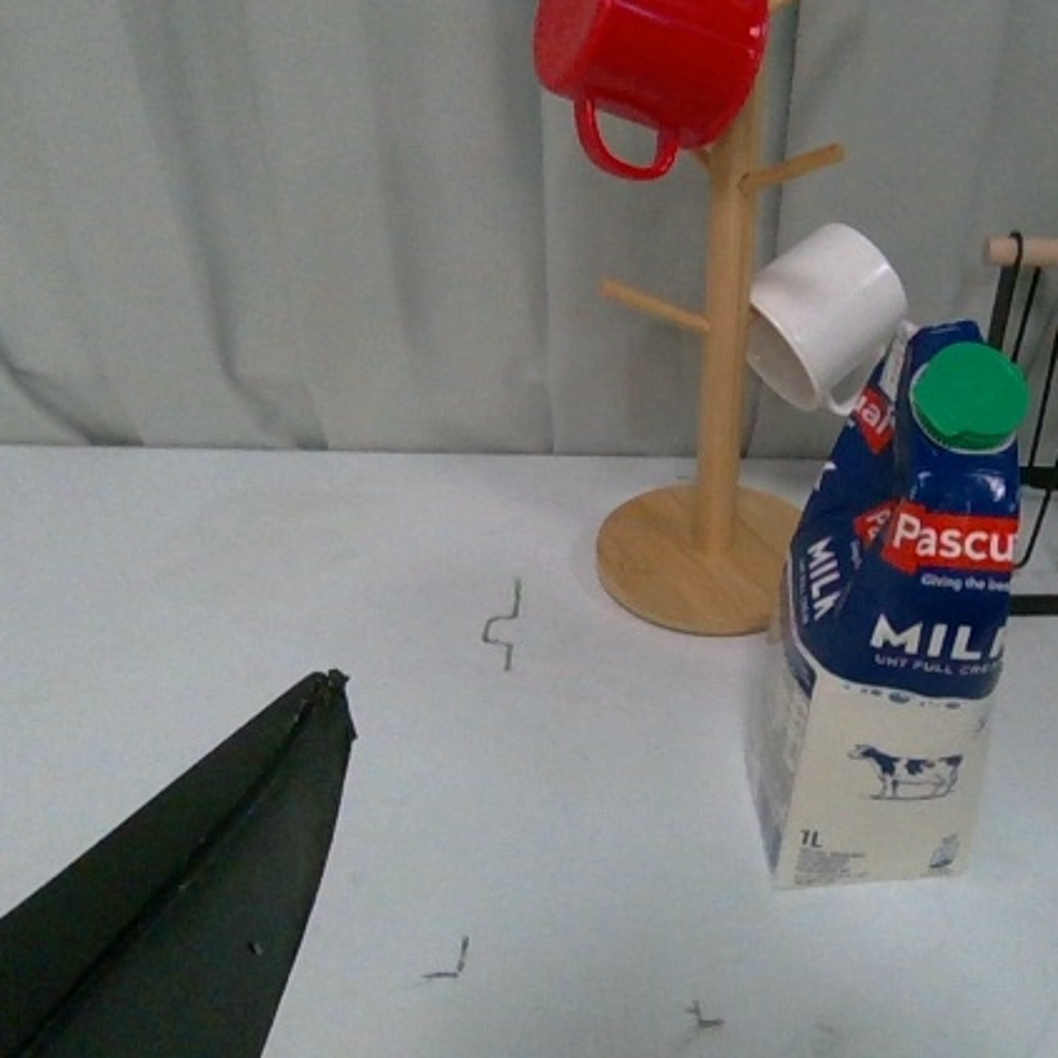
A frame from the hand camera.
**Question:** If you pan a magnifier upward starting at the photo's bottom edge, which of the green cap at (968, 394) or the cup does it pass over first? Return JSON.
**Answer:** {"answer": "the green cap"}

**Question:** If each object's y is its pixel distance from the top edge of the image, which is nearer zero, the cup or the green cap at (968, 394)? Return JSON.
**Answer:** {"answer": "the cup"}

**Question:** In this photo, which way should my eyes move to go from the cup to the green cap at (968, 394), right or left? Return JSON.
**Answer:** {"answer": "right"}

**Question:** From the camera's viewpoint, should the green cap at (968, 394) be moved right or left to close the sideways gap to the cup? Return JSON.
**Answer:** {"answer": "left"}

